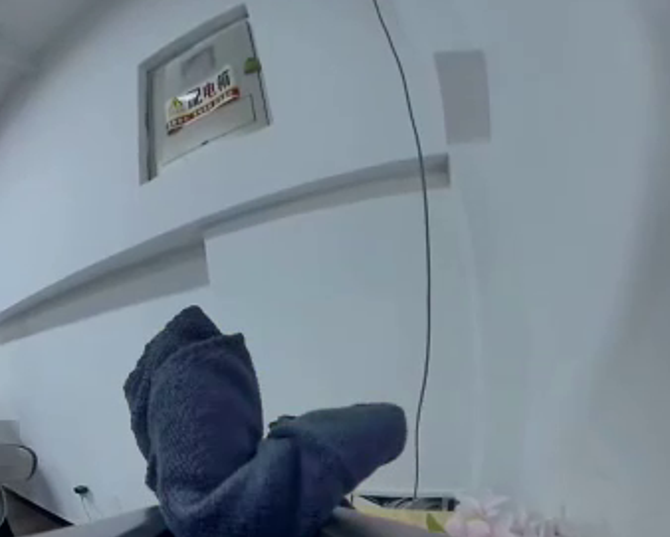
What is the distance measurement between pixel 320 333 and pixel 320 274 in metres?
0.15

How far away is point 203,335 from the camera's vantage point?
0.10 meters

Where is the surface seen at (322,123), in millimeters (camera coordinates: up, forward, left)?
(361, 768, 19)

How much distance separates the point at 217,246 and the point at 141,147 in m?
0.49

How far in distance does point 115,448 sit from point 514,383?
149.2 cm

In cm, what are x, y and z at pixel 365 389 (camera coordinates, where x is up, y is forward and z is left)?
(-28.5, 70.0, -8.4)

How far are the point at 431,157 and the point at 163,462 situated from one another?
0.77 m

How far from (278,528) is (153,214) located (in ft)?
3.21

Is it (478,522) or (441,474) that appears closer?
(478,522)

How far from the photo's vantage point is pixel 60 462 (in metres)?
0.98

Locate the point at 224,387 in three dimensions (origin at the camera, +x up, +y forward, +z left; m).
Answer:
(-0.038, 0.088, 0.035)

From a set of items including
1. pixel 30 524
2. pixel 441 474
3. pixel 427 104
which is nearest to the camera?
pixel 441 474

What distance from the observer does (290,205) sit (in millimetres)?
806

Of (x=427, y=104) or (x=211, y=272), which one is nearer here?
(x=427, y=104)

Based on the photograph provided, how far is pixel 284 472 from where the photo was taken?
6.9 cm

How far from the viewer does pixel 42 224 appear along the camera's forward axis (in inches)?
39.23

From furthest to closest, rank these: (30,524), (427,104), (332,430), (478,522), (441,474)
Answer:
1. (30,524)
2. (427,104)
3. (441,474)
4. (478,522)
5. (332,430)

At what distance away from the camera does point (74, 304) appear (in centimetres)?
107.4

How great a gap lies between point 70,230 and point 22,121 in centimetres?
111.1

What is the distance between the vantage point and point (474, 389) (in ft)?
2.15

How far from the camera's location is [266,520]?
59mm

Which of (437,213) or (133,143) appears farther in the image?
(133,143)

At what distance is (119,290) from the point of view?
40.20 inches
